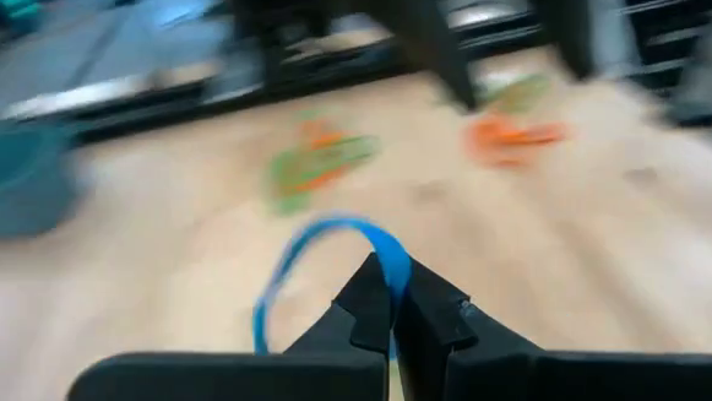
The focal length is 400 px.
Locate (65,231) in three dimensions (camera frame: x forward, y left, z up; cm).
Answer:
(35.8, 26.6, -2.8)

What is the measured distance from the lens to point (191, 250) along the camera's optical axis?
0.321 meters

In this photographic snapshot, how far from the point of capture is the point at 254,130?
44.5 cm

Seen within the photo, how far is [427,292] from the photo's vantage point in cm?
8.0

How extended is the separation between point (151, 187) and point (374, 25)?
1.020 feet

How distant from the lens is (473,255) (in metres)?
0.285

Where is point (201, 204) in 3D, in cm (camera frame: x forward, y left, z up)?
(36.3, 14.2, -0.3)

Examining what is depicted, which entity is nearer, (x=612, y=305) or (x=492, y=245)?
(x=612, y=305)

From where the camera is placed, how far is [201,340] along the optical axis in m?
0.259

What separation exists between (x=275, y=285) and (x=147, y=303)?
95 millimetres

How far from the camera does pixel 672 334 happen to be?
22.6 cm

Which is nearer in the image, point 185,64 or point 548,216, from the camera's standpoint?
point 548,216

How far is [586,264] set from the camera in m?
0.267

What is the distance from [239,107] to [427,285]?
0.445 m

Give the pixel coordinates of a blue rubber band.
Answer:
(314, 259)

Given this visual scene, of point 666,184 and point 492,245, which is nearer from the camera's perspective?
point 492,245

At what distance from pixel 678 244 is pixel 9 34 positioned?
17.055 feet

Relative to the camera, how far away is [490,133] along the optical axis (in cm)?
38.9
